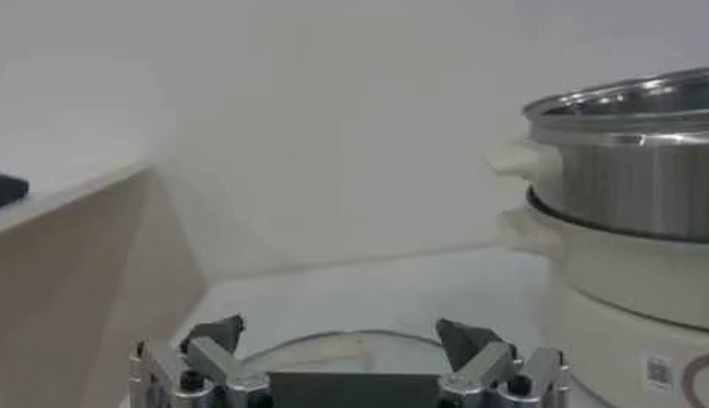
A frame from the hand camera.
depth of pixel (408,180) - 704 mm.
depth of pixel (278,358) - 518 mm.
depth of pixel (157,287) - 791 mm.
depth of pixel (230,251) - 763 mm.
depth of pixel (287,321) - 605 mm.
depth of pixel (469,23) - 632 mm.
